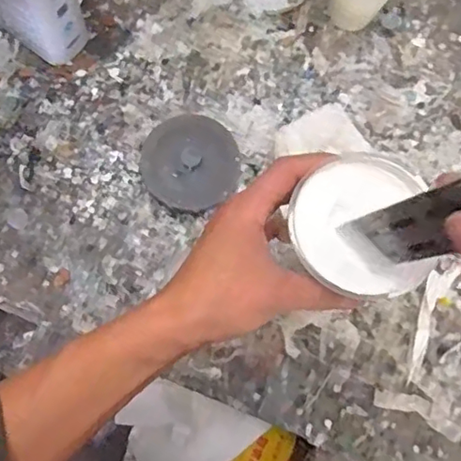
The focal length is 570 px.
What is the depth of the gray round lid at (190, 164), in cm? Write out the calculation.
Edges: (139, 164), (240, 164)
Physical span ≈ 10.5 cm
Span in pixels = 240 - 139 = 101 px
Distance from the camera = focal length · physical span / span in pixels = 570 · 10.5 / 101 = 59.3 cm
